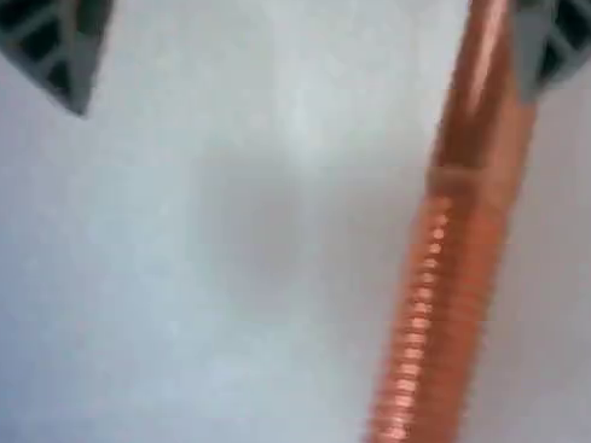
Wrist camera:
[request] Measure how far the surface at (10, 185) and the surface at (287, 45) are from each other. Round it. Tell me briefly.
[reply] Roughly 3 inches in a straight line.
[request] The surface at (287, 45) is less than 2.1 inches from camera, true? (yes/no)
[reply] no
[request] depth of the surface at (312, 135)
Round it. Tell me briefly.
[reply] 5 inches, roughly.
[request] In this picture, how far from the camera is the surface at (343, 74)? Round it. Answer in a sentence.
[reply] It's roughly 5 inches from the lens.
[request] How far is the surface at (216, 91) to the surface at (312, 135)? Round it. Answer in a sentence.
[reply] The distance is about 1 inch.
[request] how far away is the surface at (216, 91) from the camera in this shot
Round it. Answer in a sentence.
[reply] The surface at (216, 91) sits about 5 inches away.
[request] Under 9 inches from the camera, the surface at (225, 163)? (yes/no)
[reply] yes
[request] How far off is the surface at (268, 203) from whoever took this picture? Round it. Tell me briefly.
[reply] Roughly 6 inches from the viewpoint.
